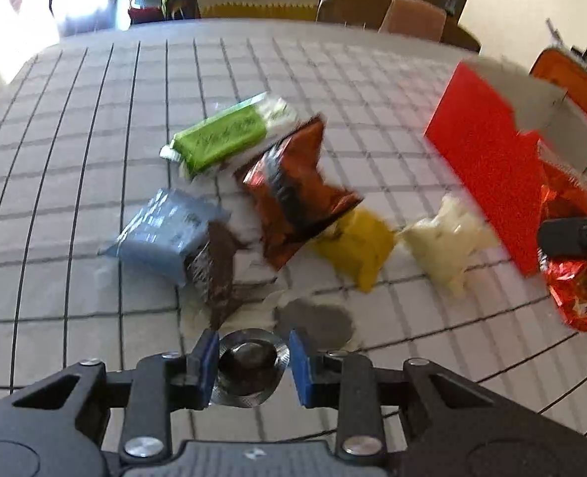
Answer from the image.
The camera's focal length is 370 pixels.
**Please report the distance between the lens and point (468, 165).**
36.5cm

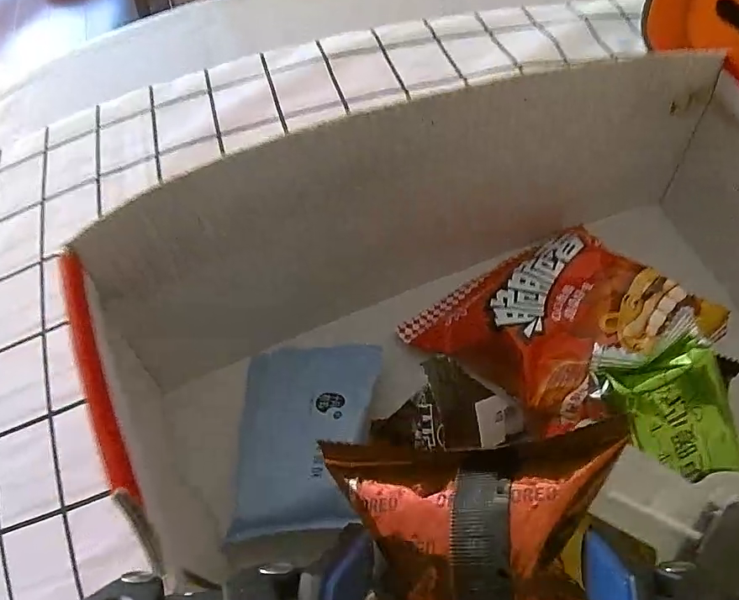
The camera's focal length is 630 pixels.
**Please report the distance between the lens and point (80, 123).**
38.2cm

